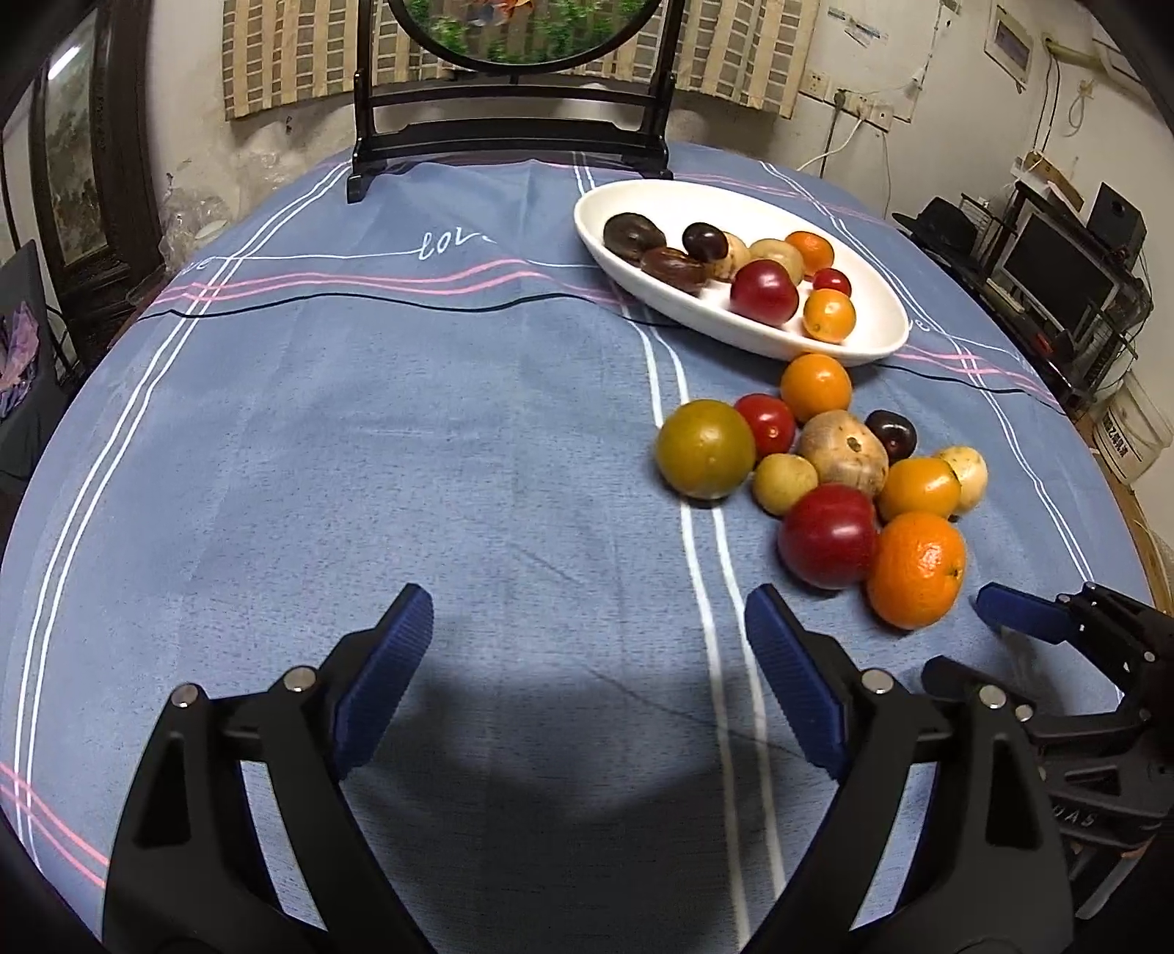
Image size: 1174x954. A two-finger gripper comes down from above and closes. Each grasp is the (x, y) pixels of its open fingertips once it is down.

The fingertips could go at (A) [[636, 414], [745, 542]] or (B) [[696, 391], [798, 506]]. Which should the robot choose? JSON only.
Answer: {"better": "A", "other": "slips"}

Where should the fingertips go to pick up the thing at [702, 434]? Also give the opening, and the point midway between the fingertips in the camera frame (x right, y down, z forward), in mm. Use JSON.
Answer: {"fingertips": [[658, 402], [753, 542]], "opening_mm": 75, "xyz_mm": [46, 0, 176]}

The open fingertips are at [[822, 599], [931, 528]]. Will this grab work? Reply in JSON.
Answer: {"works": false, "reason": "blocked"}

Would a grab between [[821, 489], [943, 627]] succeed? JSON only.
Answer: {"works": true}

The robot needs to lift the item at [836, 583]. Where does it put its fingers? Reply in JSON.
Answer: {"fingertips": [[779, 500], [929, 638]]}

